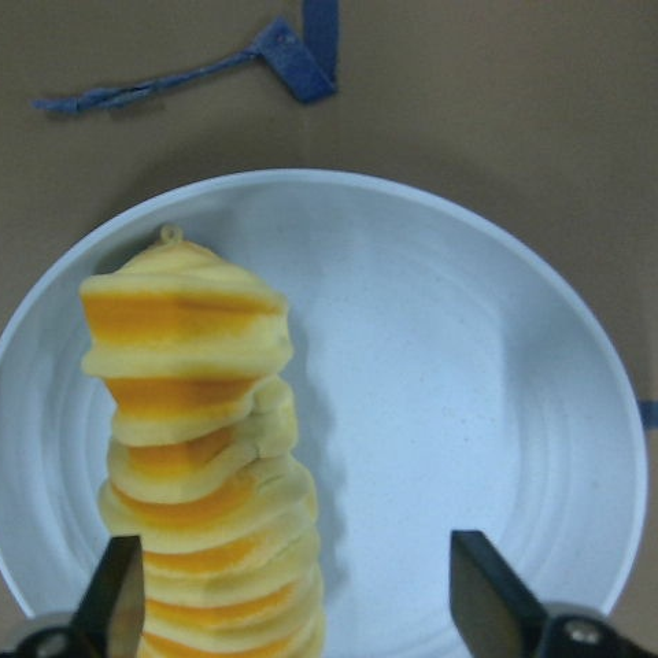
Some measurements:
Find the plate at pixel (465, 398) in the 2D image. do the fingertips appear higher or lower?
Lower
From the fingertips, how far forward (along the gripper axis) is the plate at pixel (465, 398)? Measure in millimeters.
Roughly 42 mm
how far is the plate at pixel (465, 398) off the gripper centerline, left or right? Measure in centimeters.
Right 5.6 cm
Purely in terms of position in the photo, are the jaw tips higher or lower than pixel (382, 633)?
Higher
